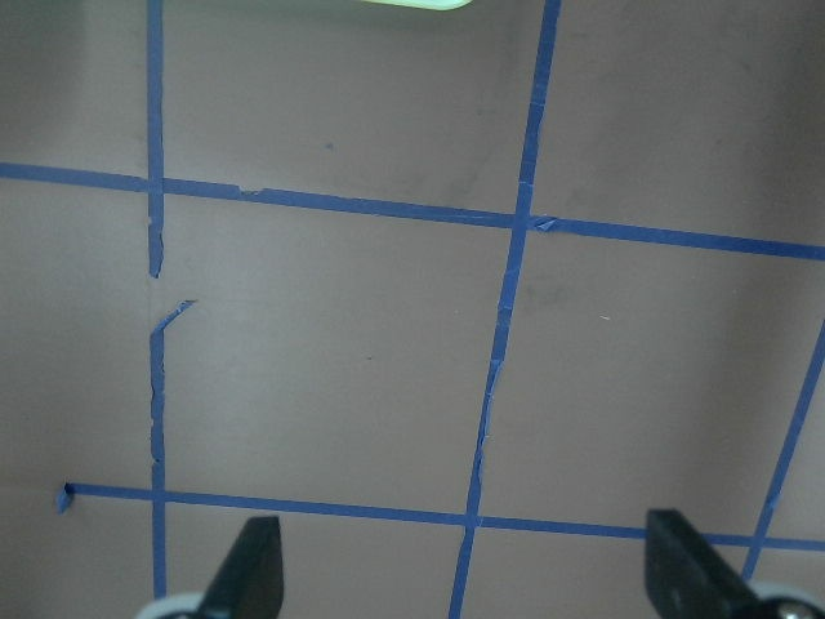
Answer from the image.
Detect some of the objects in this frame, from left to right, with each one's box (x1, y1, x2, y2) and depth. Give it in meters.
- blue tape: [0, 162, 148, 192]; 0.387 m
- blue tape: [147, 0, 164, 279]; 0.366 m
- blue tape: [150, 300, 195, 598]; 0.422 m
- blue tape: [164, 178, 513, 228]; 0.392 m
- blue tape: [449, 0, 561, 619]; 0.371 m
- blue tape: [531, 217, 825, 260]; 0.408 m

